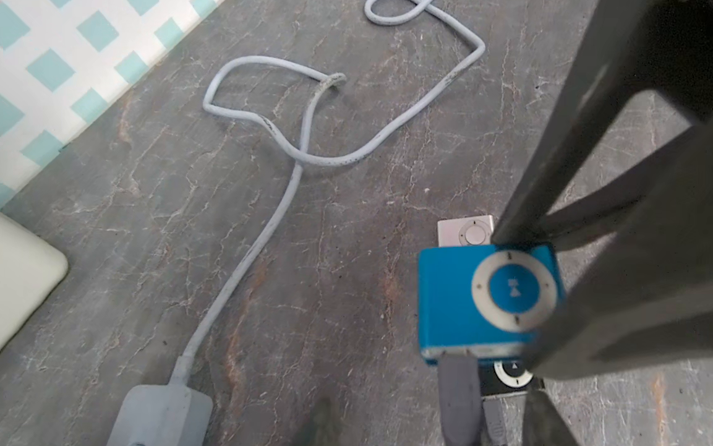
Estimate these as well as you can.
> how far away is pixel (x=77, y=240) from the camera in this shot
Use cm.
39.5
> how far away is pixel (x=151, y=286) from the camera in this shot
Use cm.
35.0
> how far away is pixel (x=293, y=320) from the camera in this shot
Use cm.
30.2
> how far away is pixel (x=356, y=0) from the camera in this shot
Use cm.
46.5
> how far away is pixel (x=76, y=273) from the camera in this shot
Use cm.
37.7
